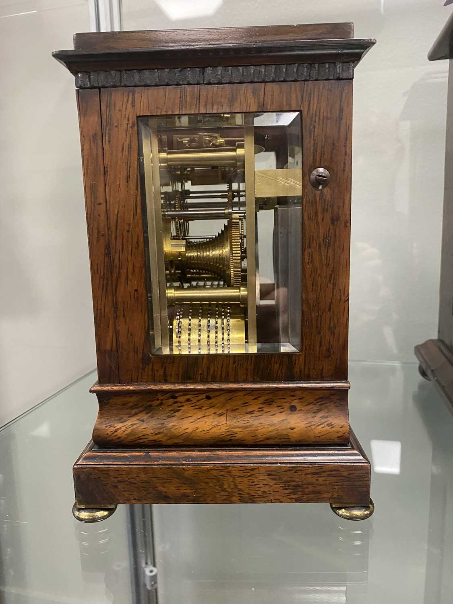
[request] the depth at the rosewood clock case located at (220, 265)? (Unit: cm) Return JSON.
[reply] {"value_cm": 36.3}
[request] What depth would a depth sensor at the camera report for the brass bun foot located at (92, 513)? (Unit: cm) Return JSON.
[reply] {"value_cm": 34.7}
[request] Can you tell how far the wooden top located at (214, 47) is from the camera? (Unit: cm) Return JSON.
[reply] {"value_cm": 31.9}
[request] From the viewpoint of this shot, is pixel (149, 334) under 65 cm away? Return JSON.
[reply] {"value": true}
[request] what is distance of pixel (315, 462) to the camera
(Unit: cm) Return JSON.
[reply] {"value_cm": 33.9}
